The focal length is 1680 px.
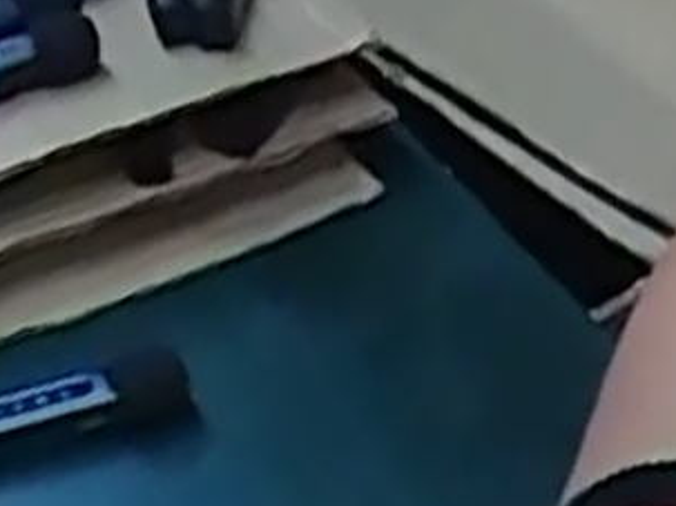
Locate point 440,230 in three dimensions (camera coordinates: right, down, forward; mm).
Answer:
(31, -7, 513)

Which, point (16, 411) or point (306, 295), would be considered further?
point (306, 295)

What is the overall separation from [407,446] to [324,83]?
118 mm

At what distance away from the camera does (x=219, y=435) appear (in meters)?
0.453

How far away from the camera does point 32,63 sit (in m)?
0.487

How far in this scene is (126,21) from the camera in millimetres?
512

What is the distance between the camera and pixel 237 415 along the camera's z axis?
18.01 inches

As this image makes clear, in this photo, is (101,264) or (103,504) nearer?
(103,504)

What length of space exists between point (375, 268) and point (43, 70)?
0.114 meters

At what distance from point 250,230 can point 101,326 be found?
0.061 m

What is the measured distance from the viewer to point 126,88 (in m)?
0.495

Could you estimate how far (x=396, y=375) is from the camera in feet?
1.568

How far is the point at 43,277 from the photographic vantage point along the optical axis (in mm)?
489

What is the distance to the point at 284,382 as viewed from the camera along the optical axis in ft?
1.531

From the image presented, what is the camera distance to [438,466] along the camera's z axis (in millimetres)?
468

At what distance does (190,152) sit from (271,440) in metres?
0.094

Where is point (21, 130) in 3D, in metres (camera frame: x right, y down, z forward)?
(-0.090, -0.035, 0.474)

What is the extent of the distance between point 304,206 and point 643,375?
0.506 ft

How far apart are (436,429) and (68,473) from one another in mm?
104

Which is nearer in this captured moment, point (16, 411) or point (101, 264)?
point (16, 411)

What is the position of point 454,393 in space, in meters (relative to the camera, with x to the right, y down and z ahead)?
(0.033, 0.040, 0.481)
